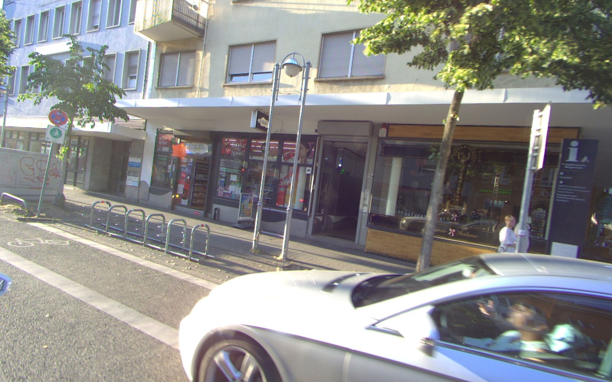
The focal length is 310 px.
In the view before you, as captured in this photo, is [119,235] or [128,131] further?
[128,131]

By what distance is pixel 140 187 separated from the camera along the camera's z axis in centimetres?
1414

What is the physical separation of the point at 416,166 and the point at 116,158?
1533 cm

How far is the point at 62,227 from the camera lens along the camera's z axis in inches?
302

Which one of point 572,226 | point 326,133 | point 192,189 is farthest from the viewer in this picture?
point 192,189

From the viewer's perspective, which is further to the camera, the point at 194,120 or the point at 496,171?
the point at 194,120

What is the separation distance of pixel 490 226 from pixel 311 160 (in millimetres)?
8563

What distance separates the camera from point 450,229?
26.7 feet

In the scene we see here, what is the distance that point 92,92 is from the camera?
9.51m

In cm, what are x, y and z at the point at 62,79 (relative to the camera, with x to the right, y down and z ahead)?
(-666, -315, 857)

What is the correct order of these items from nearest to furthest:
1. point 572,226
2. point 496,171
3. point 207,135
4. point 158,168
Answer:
point 572,226
point 496,171
point 207,135
point 158,168

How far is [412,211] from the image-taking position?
12.9 metres

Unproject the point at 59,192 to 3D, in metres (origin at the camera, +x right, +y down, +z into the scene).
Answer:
(-7.51, -0.20, 9.53)

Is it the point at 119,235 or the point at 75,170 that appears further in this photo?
the point at 75,170

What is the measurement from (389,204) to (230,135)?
6411 millimetres

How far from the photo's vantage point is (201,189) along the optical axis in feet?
47.4

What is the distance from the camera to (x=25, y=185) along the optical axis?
10.5m

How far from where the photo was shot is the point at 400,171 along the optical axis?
29.4 ft

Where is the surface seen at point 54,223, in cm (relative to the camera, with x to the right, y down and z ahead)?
(-647, 59, 804)

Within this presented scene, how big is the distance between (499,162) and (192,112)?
384 inches

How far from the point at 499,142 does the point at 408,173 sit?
532cm

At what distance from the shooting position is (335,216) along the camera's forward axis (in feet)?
39.1

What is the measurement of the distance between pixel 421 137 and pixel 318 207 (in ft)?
13.6
